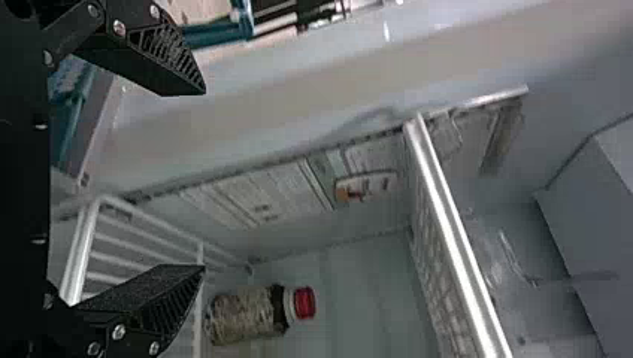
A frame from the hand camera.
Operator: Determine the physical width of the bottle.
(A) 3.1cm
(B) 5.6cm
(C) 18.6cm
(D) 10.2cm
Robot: (B)
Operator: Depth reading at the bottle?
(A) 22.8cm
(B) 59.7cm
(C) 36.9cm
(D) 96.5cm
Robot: (C)
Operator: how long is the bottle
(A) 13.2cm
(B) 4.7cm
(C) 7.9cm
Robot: (A)
